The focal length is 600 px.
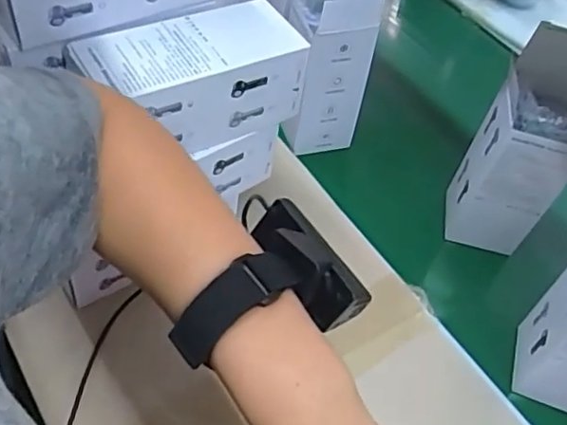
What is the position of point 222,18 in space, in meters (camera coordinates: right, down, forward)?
(-0.047, -0.150, 0.464)

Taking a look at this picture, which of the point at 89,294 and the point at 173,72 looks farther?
the point at 89,294

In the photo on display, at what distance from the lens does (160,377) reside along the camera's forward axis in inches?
19.30

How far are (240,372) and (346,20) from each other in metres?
0.41

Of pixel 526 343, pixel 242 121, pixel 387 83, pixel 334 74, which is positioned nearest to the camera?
pixel 242 121

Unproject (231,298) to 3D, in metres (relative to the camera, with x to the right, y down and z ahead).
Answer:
(-0.023, 0.039, 0.269)

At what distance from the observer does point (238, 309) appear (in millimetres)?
268

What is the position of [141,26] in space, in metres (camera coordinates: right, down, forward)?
(-0.105, -0.138, 0.445)

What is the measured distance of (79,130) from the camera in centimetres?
26.2

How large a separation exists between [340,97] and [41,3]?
33.6cm

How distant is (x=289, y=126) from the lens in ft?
2.23

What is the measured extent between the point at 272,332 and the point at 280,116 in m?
0.27

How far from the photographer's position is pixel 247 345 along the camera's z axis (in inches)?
10.18

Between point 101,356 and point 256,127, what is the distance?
230 mm

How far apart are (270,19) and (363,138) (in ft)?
1.48

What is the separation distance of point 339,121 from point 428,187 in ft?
0.93

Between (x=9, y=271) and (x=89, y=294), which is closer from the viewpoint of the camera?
(x=9, y=271)

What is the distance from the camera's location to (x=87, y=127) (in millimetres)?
266

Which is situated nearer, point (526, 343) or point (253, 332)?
point (253, 332)

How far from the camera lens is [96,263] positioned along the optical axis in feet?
1.63

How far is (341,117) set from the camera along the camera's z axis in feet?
2.20

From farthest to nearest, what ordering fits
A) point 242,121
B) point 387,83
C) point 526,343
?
1. point 387,83
2. point 526,343
3. point 242,121

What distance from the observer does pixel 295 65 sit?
46.2 cm
